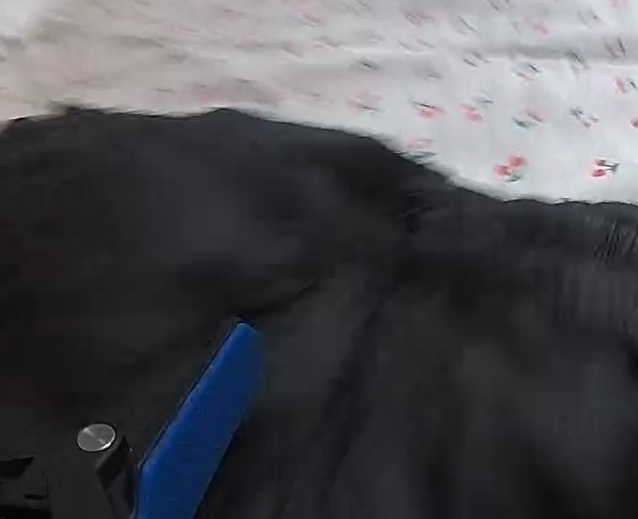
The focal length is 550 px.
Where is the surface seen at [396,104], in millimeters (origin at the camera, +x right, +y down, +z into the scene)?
(42, -86, 298)

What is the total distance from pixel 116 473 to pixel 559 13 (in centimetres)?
34.5

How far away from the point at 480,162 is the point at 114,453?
0.768 ft

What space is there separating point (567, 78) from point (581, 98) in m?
0.018

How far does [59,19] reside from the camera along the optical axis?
1.358 ft

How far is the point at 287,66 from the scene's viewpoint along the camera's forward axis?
33.3cm

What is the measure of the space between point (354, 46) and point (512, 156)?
13.0cm

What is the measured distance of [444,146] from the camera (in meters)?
0.277

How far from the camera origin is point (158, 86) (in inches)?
14.36

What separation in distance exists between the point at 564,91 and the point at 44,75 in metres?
0.396

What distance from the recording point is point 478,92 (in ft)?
0.941

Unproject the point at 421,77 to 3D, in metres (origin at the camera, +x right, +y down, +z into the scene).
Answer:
(0.057, -0.105, 0.302)

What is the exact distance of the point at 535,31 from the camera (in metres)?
0.296

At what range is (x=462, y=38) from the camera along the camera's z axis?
0.309m

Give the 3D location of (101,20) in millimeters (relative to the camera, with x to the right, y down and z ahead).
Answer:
(-212, -203, 446)

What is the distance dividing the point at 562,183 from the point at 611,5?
15.4 cm

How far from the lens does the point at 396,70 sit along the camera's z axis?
0.308 metres

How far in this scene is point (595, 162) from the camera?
9.69 inches
